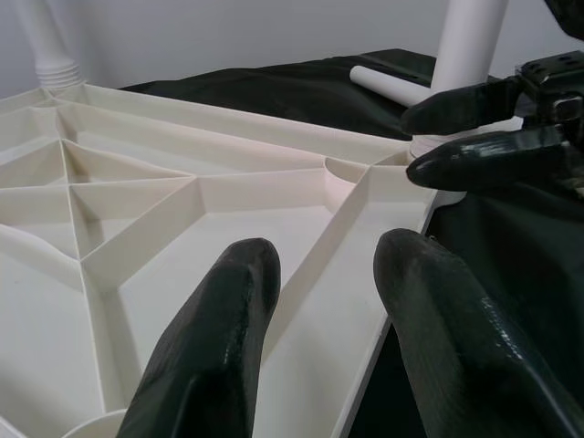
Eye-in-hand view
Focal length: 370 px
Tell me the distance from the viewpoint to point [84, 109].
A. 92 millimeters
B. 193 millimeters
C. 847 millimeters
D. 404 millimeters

D.

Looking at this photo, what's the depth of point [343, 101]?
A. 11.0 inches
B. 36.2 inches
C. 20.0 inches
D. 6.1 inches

C.

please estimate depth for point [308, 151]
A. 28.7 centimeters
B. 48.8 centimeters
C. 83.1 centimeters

A.

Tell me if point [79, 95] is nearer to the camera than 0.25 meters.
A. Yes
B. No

B.

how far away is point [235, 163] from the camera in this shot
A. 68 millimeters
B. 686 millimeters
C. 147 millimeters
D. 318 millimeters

D.

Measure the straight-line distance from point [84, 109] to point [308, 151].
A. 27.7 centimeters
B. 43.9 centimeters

A.

